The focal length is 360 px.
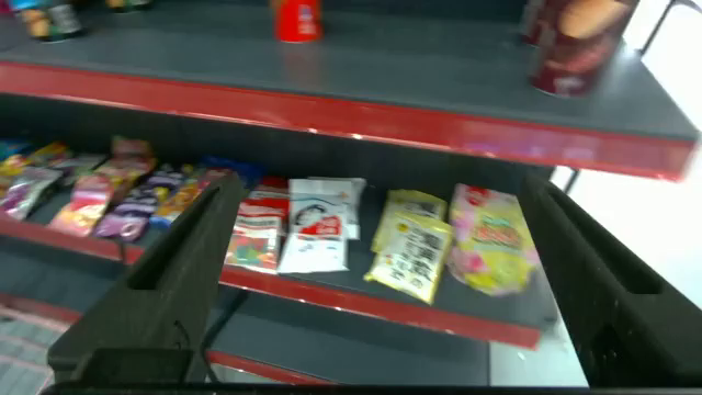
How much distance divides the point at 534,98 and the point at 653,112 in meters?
0.12

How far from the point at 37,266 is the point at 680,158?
5.525 ft

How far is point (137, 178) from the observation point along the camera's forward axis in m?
0.92

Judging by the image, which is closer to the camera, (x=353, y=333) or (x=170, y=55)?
(x=170, y=55)

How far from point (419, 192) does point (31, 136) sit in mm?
1160

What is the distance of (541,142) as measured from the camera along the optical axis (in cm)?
36.9

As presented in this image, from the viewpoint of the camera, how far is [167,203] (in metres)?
0.82

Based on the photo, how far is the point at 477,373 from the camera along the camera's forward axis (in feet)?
3.19

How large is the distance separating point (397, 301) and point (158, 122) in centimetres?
73.9

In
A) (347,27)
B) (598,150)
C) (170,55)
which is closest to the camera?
(598,150)

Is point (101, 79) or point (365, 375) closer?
point (101, 79)

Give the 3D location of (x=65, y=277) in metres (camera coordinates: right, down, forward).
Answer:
(-0.962, 0.265, 1.216)

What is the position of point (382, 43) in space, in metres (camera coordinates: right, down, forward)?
(0.045, -0.218, 0.506)

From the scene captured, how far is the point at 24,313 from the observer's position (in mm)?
1163

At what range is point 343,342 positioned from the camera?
1.03 m

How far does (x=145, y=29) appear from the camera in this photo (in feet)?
1.82

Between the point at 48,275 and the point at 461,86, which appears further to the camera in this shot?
the point at 48,275

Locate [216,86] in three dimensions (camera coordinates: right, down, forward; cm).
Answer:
(-15.3, -12.9, 41.3)

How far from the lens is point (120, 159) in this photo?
3.238ft

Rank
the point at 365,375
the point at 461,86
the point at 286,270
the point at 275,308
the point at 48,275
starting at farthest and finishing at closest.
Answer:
1. the point at 48,275
2. the point at 275,308
3. the point at 365,375
4. the point at 286,270
5. the point at 461,86

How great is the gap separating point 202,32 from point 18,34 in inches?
11.03

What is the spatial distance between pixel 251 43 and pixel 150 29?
7.15 inches

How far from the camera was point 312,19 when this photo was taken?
49.5cm
